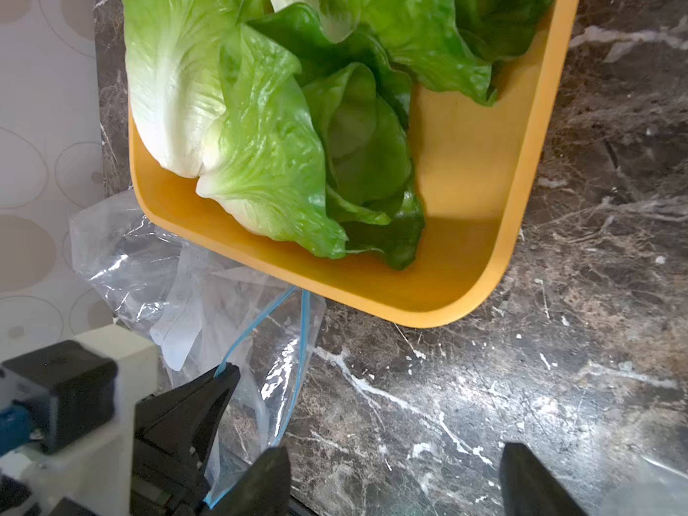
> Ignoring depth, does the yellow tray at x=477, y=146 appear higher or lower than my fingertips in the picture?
In the picture, the yellow tray at x=477, y=146 appears higher than the fingertips.
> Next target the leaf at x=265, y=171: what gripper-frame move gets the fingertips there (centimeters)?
To land the fingertips on the leaf at x=265, y=171, translate the gripper 7.0 cm left, 5.4 cm up and 11.7 cm forward.
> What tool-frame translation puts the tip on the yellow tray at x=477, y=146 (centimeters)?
Along the gripper's own axes, the yellow tray at x=477, y=146 is offset from the fingertips by 5.2 cm right, 6.0 cm up and 16.5 cm forward.
